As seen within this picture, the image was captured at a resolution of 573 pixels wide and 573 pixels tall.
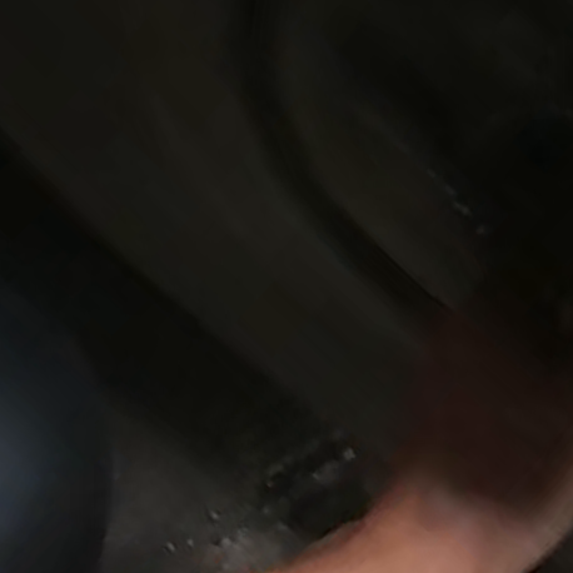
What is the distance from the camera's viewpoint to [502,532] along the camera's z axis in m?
0.281

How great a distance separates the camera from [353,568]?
0.283m

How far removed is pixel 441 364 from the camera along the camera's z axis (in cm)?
31.5

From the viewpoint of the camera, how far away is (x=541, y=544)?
0.287 meters

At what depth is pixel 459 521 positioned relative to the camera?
281 mm

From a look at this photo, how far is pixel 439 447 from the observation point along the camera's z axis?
293 mm

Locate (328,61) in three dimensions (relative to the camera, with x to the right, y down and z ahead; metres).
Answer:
(0.018, -0.094, 0.426)

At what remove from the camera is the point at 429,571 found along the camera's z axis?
280 millimetres

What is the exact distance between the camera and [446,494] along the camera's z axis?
0.283 meters

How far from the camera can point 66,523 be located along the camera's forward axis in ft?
1.161

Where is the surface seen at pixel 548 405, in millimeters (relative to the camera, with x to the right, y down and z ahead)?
(76, 35, 282)

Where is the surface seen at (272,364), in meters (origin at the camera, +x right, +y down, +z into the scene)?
(-0.010, 0.060, 0.745)
